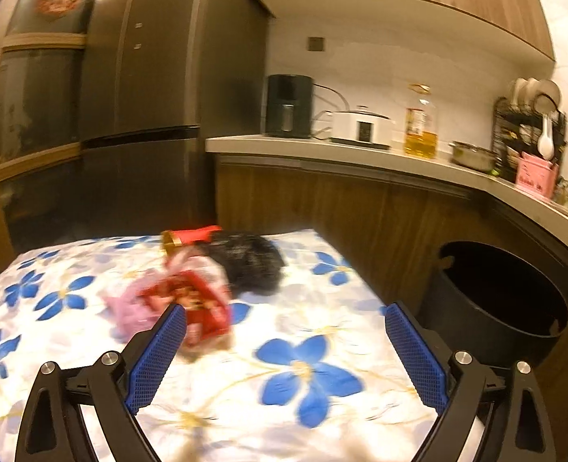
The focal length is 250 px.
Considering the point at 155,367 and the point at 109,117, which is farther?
the point at 109,117

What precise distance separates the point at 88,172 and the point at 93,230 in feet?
1.02

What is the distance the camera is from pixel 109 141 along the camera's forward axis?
808mm

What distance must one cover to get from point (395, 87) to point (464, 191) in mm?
726

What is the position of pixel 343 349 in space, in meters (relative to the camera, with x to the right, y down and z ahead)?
(0.060, 0.120, 0.230)

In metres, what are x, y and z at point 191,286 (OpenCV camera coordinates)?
(-0.083, 0.049, 0.209)

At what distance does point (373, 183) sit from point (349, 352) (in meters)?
0.64

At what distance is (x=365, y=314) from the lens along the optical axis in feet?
0.96

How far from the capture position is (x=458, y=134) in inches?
41.15

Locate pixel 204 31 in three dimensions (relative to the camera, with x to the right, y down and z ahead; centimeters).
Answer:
(-27.0, -68.1, 62.0)

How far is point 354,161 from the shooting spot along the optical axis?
732 mm

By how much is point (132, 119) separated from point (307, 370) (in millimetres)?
956

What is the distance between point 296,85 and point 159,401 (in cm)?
116.9

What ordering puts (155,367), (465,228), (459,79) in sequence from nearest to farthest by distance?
1. (155,367)
2. (465,228)
3. (459,79)

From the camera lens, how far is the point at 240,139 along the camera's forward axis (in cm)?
79.9

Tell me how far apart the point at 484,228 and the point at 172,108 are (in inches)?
43.51

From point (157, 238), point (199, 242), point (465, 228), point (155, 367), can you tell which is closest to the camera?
point (155, 367)

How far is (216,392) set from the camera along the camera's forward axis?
169mm

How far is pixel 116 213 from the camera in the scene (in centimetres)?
92.4

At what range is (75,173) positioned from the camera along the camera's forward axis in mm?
938

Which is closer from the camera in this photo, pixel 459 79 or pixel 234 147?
pixel 234 147

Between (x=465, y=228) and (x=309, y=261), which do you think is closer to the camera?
(x=309, y=261)

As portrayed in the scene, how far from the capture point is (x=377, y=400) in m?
0.17
